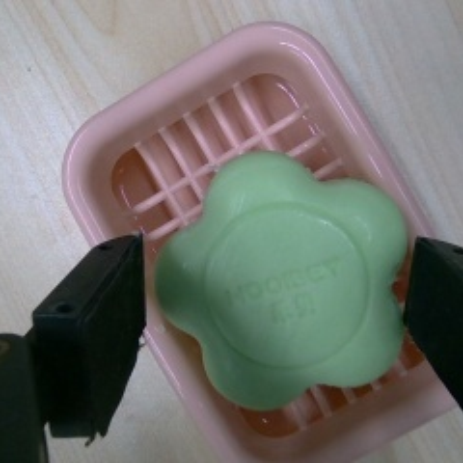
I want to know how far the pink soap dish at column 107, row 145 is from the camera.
11.5 cm

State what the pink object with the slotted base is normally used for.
It is normally used to hold a bar of soap and let water drain off it.

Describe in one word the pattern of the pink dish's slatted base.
Grid

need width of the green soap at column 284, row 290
5.3 cm

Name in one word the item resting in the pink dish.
Soap

